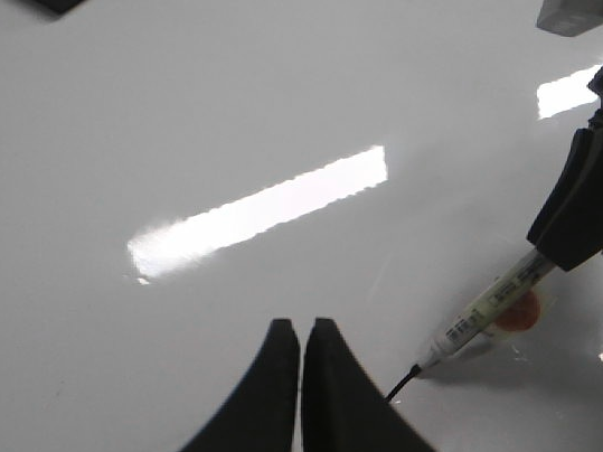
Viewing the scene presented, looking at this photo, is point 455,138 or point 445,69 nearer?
point 455,138

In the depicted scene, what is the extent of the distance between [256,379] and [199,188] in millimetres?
307

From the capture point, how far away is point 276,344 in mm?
101

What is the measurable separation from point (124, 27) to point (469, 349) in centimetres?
36.7

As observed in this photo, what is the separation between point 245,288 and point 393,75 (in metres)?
0.24

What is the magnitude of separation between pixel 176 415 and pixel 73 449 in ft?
0.17

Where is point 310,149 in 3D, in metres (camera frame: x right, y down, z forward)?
(0.007, -0.058, 0.415)

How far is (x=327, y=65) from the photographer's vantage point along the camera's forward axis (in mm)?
466

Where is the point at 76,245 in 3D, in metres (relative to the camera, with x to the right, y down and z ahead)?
(-0.141, 0.012, 0.349)

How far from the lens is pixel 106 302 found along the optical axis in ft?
1.09

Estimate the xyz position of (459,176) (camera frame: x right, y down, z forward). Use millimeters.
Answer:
(120, -38, 418)

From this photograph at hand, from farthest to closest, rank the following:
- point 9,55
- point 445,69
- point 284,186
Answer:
point 445,69, point 9,55, point 284,186

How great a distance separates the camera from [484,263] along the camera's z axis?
1.238 ft

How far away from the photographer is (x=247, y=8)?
0.49m

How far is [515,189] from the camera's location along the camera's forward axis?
418 millimetres

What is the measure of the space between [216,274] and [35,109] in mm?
190

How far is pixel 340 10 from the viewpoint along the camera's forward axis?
0.51 meters

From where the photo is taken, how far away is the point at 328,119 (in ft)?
1.42

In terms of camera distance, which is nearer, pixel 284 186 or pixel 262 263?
pixel 262 263

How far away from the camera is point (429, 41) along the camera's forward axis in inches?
19.62

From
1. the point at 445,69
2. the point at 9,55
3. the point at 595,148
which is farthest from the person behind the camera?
the point at 445,69

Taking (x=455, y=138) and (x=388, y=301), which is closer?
(x=388, y=301)

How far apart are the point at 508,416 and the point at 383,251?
122mm
